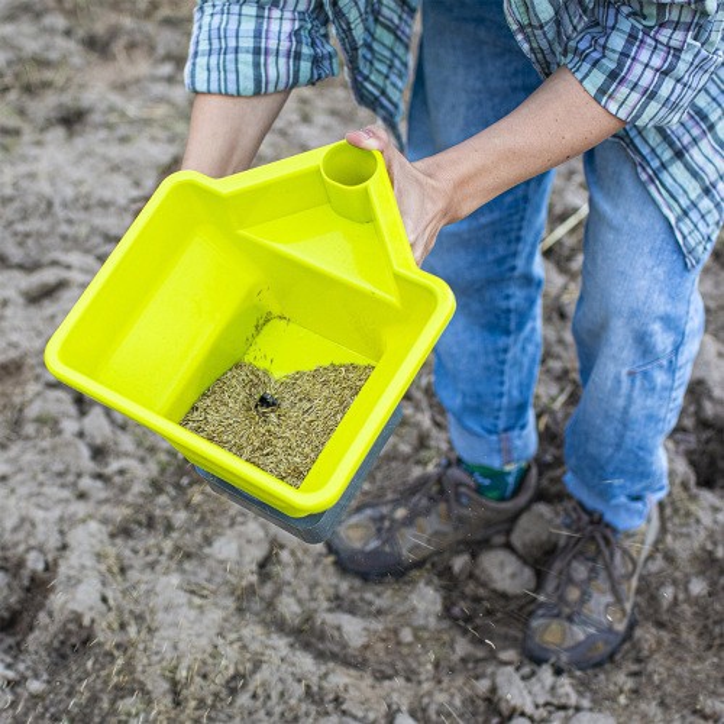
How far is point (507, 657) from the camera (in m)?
1.568
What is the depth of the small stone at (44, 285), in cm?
195.0
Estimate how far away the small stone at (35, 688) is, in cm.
143.7
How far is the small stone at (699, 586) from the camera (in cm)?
162.5
